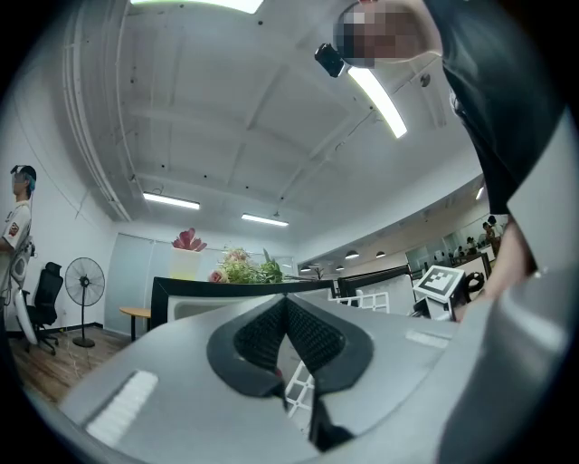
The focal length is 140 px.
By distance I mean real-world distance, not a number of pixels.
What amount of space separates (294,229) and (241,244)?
223.6 cm

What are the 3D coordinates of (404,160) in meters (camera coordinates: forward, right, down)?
(2.548, 2.864, -1.708)

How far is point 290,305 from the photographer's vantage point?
9.9 cm

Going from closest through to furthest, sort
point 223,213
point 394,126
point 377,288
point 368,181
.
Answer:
point 377,288 → point 394,126 → point 368,181 → point 223,213

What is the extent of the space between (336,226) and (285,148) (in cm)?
277.9

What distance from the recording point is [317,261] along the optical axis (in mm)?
5306

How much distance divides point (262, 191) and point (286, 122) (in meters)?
2.016

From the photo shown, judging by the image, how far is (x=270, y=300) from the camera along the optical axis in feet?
0.319

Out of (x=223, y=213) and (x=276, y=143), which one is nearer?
(x=276, y=143)

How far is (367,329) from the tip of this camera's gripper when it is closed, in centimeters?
6.5

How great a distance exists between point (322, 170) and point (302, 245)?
2997mm

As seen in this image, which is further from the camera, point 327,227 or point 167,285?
point 327,227

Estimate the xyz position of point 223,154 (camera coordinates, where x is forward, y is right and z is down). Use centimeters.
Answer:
(262.5, -144.3, -167.1)

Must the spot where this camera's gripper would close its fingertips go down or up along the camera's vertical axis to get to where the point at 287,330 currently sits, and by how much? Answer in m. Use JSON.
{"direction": "down", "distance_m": 0.032}

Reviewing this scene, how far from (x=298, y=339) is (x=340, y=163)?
3645 mm

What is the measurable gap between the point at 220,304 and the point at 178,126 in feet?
10.877

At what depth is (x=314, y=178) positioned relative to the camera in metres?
3.481

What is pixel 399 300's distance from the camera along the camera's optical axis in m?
0.404

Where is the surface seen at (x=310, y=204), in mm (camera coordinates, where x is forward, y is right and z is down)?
(4544, 754, -876)

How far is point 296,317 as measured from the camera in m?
0.093

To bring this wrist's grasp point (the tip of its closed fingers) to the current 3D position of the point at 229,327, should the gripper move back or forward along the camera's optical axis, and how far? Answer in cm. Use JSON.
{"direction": "back", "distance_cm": 5.1}

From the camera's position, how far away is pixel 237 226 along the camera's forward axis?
4.617m

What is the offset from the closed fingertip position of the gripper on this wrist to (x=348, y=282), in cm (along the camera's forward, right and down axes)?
(24.0, 16.0, 9.2)

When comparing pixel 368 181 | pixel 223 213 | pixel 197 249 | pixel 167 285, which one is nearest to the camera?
pixel 167 285

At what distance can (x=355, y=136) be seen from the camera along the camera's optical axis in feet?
7.617

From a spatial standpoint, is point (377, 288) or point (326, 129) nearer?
point (377, 288)

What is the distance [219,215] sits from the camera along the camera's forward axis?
14.206ft
